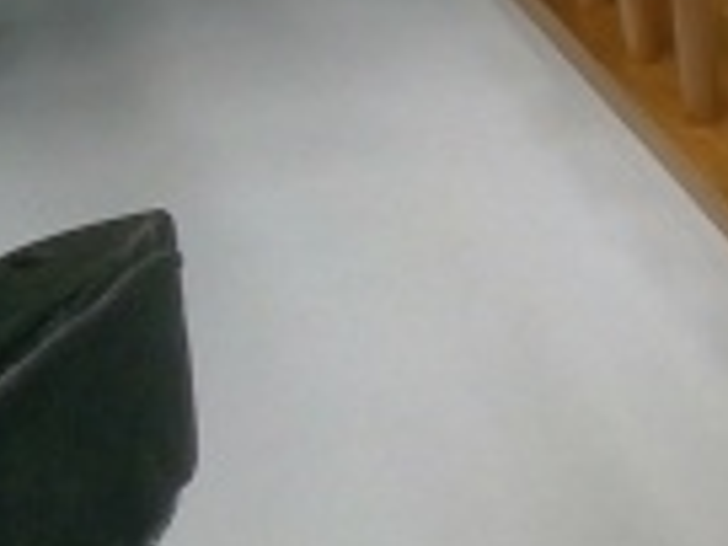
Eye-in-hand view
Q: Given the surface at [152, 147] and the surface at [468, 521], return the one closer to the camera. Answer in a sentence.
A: The nearer to the camera, of the surface at [152, 147] and the surface at [468, 521], is the surface at [468, 521].
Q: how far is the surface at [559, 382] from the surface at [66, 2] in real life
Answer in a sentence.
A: The surface at [66, 2] and the surface at [559, 382] are 24.9 cm apart.
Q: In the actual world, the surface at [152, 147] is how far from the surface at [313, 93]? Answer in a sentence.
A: The surface at [152, 147] and the surface at [313, 93] sit about 4.9 cm from each other.
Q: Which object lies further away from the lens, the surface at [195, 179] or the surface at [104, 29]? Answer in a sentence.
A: Seen from the camera, of the surface at [195, 179] and the surface at [104, 29] the further one is the surface at [104, 29].
